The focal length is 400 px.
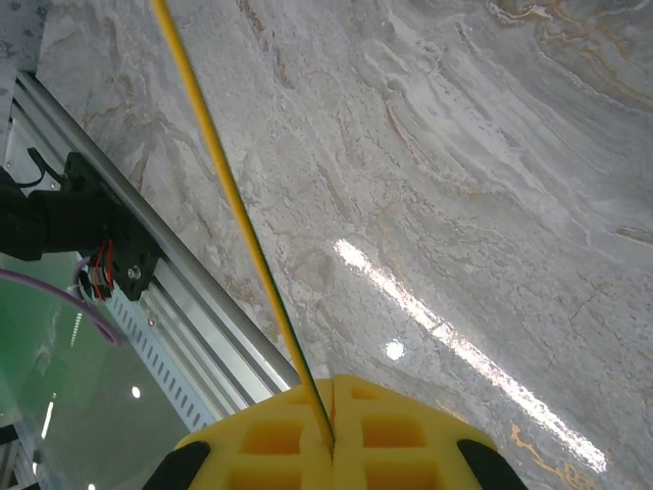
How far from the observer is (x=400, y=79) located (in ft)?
0.753

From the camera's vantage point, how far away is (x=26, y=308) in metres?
0.590

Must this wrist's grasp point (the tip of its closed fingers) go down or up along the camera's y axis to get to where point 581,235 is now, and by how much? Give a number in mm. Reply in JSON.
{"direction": "up", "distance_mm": 40}

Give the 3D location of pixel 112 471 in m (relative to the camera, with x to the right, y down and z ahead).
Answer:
(-0.254, 0.267, 0.466)

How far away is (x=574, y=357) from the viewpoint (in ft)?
0.615

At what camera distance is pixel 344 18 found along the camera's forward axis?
24.9 cm

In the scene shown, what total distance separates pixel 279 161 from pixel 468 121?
13.4 centimetres

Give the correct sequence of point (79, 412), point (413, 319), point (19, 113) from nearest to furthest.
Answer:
point (413, 319)
point (79, 412)
point (19, 113)

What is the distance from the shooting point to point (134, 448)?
433 millimetres

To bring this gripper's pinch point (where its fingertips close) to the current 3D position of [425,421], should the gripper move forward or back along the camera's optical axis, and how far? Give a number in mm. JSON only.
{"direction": "back", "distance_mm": 25}

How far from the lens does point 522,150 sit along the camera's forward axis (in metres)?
0.195

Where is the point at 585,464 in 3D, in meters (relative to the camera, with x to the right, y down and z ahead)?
(0.122, 0.104, 0.188)

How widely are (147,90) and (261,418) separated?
0.387 m

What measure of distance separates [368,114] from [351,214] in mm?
62

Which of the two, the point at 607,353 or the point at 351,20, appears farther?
the point at 351,20

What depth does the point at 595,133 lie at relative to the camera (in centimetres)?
17.8

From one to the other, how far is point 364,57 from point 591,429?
0.761ft

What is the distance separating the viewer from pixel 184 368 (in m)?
0.369

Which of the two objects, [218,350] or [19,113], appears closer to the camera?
[218,350]

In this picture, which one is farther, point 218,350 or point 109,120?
point 109,120

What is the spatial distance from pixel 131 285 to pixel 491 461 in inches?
16.03

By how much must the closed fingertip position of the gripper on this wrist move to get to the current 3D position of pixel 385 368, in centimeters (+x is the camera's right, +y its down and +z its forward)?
(3.4, 4.1, 15.3)

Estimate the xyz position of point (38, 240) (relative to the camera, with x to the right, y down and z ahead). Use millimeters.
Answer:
(-258, -5, 352)

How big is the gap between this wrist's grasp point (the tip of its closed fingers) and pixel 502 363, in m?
0.147

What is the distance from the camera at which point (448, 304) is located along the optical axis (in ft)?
0.726

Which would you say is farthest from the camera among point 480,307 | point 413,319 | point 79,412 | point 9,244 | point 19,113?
point 19,113

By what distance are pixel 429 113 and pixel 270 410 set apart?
19.3 centimetres
